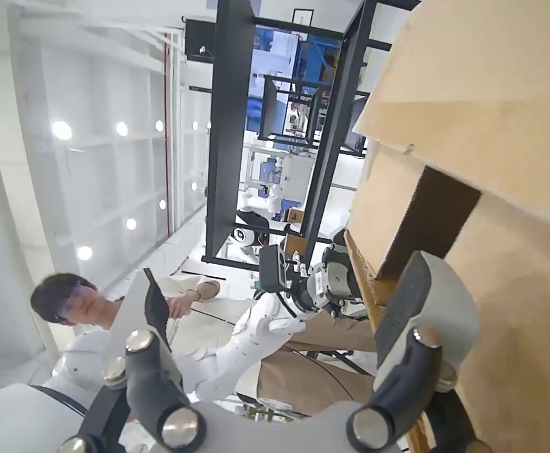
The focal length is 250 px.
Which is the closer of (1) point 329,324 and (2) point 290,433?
(2) point 290,433

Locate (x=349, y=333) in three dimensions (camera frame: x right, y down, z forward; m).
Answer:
(0.260, 0.389, 0.872)

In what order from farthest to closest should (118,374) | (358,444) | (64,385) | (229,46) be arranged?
1. (229,46)
2. (64,385)
3. (118,374)
4. (358,444)

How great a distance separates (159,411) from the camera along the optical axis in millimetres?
61

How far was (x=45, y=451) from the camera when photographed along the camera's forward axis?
0.293 meters

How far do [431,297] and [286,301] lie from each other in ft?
1.289

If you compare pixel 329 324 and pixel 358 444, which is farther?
pixel 329 324

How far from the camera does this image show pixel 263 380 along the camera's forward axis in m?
0.801

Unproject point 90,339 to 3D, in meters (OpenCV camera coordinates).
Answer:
(-0.351, 0.216, 0.472)

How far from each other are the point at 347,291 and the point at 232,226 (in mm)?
760

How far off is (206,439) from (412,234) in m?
0.205

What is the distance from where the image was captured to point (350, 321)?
879 mm

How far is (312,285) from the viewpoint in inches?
16.24

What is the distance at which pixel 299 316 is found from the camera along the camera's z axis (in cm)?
45.5

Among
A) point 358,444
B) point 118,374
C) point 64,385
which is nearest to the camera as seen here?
point 358,444

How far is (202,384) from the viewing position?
0.610m

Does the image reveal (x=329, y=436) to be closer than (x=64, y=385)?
Yes

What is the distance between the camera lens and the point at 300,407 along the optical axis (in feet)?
2.549

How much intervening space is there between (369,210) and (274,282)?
0.537 ft

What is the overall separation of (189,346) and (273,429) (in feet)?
2.733

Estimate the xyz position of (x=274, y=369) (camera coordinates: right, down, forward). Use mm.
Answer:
(-8, 472, 799)

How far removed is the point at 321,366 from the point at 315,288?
554 mm

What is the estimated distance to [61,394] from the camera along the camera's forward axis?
393 millimetres
